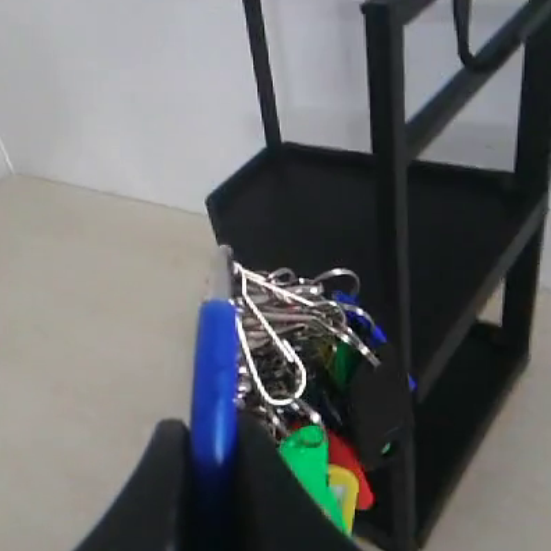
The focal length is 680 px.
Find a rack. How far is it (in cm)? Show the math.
Position in the image: (433, 234)
Opposite edges: (215, 234), (537, 276)
Size in pixels = √((537 - 215)² + (276 - 234)²) = 325 px
True size ≈ 25.0 cm
Depth = focal length · true size / size in pixels = 680 · 25.0 / 325 = 52.3 cm
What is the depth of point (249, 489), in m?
0.091
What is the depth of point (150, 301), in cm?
78.7
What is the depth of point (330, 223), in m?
0.524
